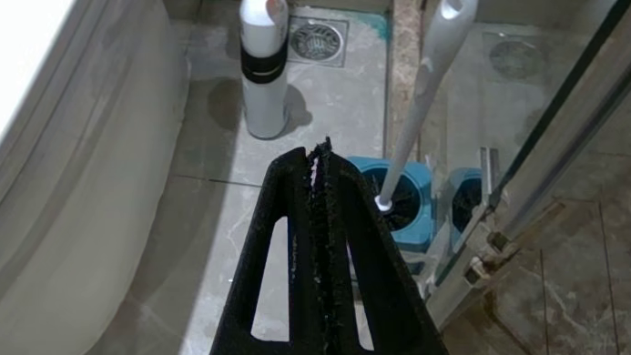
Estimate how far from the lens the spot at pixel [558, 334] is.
Approx. 706mm.
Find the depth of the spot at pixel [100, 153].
Approx. 609mm.
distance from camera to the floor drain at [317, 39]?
Approx. 940mm.
